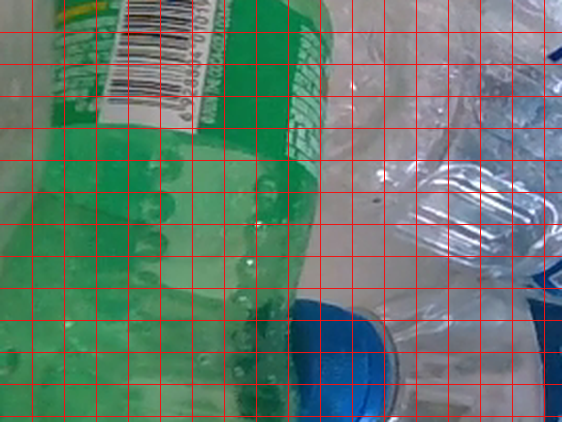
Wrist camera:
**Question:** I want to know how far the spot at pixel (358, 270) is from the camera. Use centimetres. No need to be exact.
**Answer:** Somewhere near 23 centimeters.

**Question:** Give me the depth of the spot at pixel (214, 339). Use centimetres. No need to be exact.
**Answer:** 14 centimeters, roughly.

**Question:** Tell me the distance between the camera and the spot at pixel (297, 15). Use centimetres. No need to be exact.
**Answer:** The camera is 15 centimeters from the spot at pixel (297, 15).

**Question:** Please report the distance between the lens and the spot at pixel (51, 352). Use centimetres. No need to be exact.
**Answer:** I'd say 13 centimeters.

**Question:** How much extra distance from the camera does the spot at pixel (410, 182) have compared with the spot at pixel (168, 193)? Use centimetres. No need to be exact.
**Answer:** by 5 centimeters

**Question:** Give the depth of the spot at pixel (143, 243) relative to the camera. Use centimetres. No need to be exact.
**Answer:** Estimated at 14 centimeters.

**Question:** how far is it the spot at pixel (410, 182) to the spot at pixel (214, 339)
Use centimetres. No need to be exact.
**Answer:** ~7 centimeters

